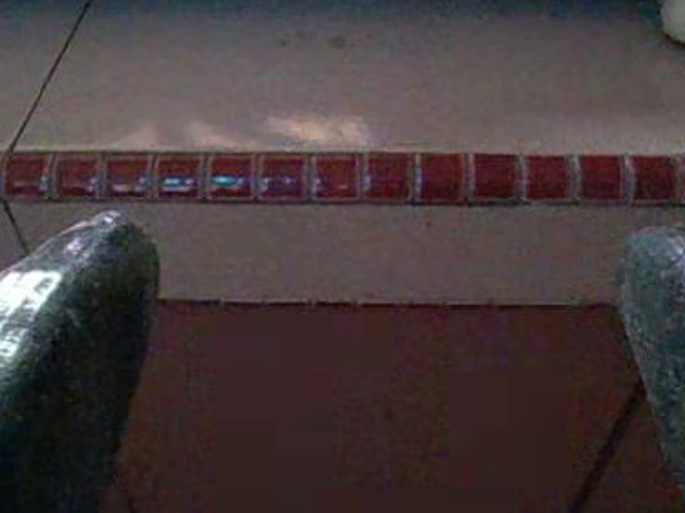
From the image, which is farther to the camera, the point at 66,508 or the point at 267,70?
the point at 267,70

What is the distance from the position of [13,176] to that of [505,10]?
8.81 inches

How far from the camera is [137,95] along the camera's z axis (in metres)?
0.30

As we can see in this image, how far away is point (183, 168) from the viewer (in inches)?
10.76

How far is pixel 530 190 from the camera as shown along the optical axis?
0.27m

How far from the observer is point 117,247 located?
0.296 feet

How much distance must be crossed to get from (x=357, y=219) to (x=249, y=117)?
0.06 metres

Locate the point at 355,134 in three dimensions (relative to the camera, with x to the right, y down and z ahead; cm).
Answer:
(0.4, -4.6, 28.0)

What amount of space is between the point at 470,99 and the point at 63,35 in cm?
18.6

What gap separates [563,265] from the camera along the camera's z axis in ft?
0.97

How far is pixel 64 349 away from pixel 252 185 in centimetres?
20.5

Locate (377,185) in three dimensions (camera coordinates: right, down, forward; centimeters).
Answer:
(1.2, -2.6, 26.9)

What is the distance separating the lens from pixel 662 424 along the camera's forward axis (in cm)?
9.1

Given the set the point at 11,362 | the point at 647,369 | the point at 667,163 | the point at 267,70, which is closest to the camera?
the point at 11,362

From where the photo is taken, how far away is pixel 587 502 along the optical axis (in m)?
0.58

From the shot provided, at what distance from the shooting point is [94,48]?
1.064ft

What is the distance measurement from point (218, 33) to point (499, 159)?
0.471ft

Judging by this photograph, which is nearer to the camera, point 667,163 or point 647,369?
point 647,369

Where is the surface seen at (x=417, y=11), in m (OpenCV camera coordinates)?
(0.034, -0.113, 0.339)

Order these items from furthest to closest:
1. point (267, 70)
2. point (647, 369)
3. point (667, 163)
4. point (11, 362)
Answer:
1. point (267, 70)
2. point (667, 163)
3. point (647, 369)
4. point (11, 362)

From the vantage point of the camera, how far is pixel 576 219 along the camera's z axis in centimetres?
27.5

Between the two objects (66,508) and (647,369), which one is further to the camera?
(647,369)

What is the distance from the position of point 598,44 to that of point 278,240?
6.39 inches
